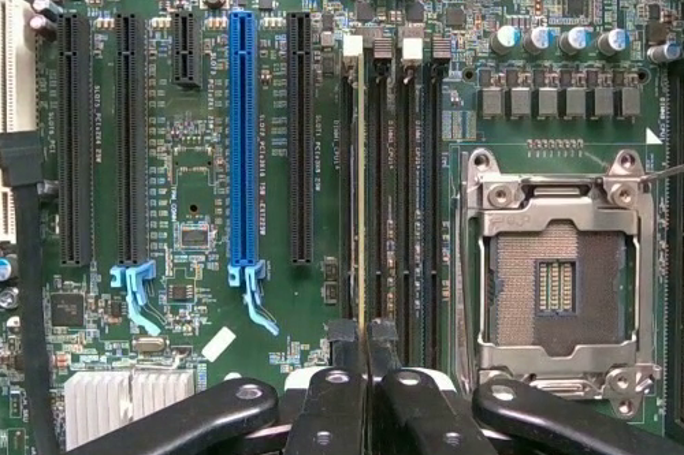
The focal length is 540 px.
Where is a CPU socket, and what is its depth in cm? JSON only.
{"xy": [554, 249], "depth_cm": 20.1}
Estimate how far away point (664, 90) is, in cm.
20.4
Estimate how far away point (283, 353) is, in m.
0.20
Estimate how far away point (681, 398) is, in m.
0.20
